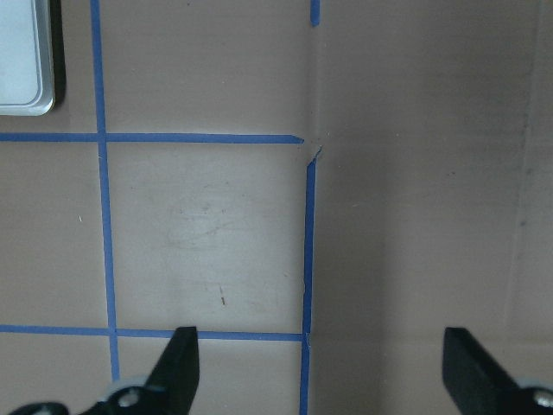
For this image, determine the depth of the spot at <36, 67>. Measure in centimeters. Its depth is about 41.4 cm.
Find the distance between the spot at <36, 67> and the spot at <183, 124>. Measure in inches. Around 6.2 in, point to point.
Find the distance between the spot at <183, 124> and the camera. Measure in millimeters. I'd say 447 mm.
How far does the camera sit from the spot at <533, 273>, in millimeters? Close to 480 mm.
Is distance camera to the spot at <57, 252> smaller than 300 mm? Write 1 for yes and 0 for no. 0
